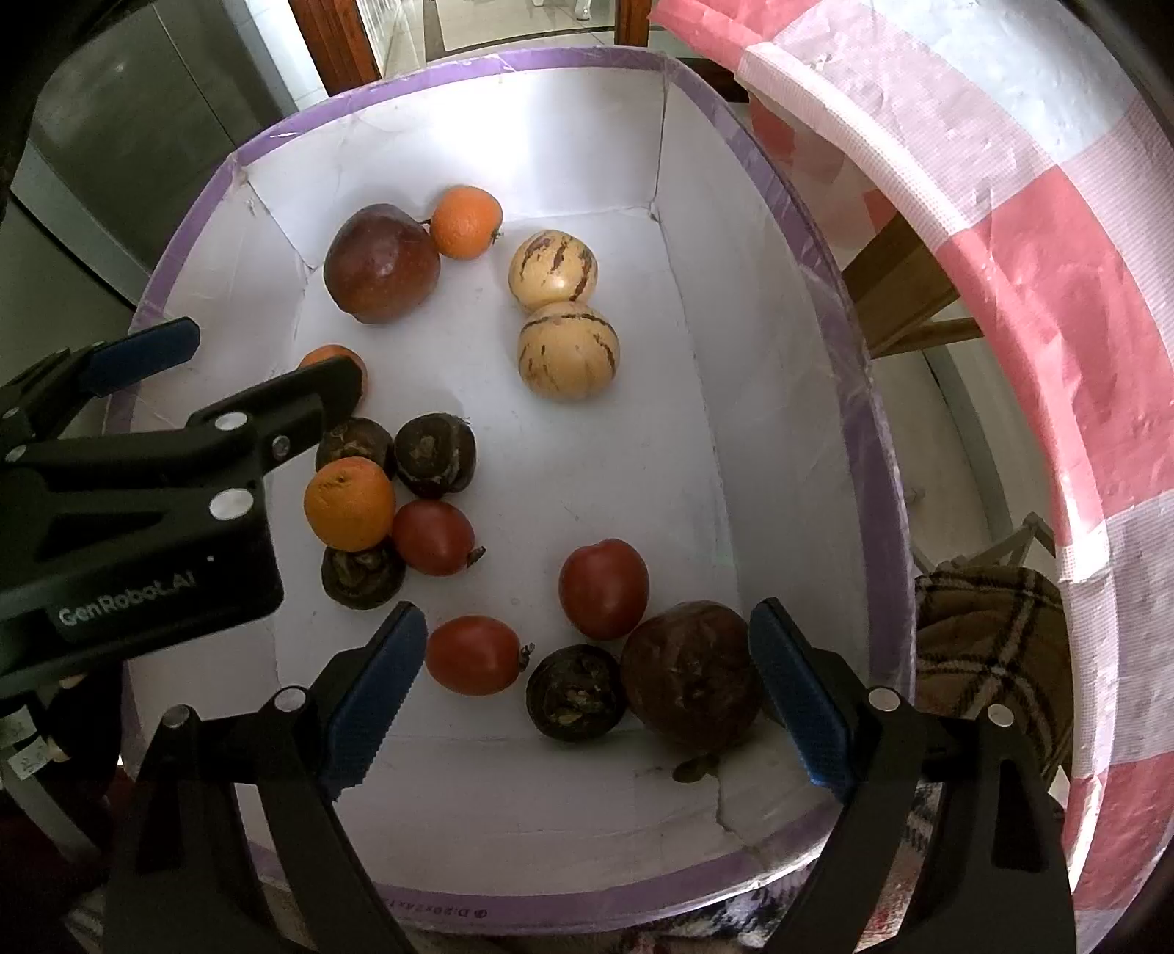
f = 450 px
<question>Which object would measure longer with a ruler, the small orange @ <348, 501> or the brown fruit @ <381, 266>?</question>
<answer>brown fruit</answer>
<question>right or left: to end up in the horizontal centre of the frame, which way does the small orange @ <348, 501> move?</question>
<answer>right</answer>
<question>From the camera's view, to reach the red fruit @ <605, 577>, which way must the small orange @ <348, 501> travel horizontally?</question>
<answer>right</answer>
